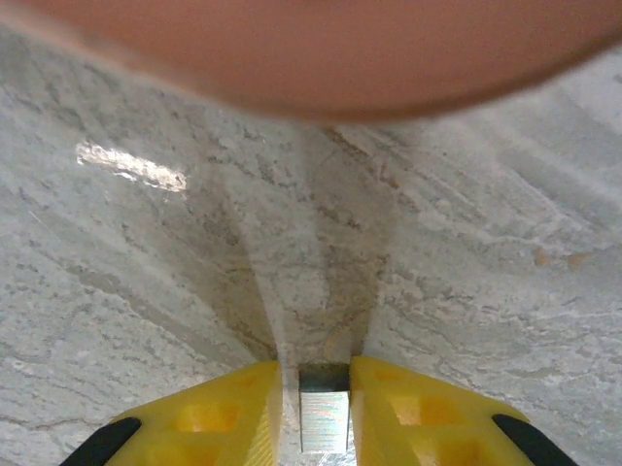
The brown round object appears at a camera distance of 6 centimetres.
